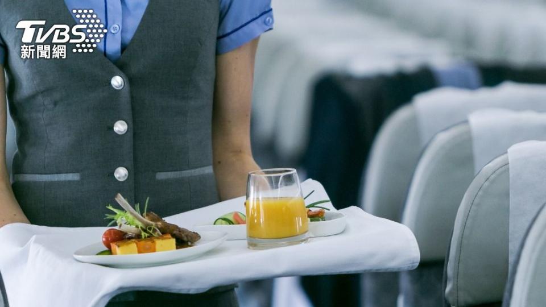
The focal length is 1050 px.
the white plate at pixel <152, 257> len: 0.2 m
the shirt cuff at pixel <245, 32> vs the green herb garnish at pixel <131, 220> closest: the green herb garnish
